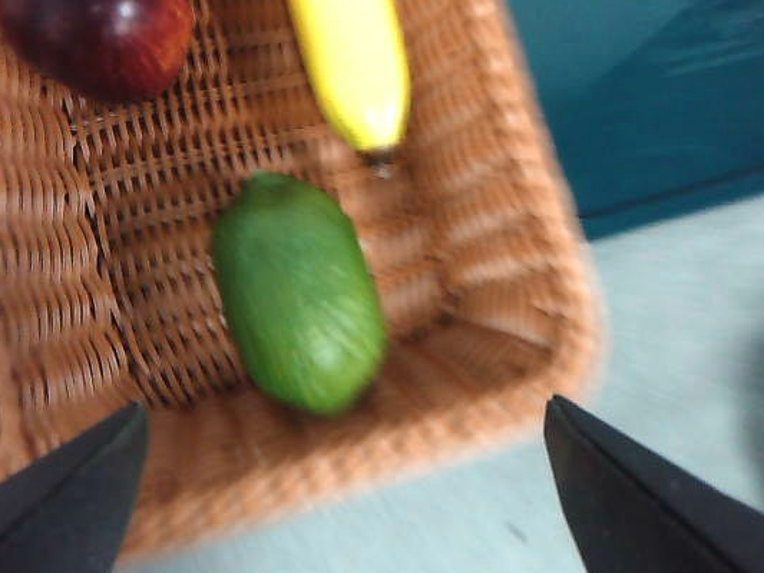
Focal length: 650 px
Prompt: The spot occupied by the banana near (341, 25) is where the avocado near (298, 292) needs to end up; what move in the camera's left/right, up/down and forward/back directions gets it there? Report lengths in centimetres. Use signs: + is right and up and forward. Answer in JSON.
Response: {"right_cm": 1.3, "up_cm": 9.6, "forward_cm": 3.1}

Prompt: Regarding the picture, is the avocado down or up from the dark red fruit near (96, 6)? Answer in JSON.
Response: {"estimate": "down"}

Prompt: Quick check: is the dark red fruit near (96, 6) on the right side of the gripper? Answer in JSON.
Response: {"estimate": false}

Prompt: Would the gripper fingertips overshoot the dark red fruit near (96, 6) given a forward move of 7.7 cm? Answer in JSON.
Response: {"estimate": false}

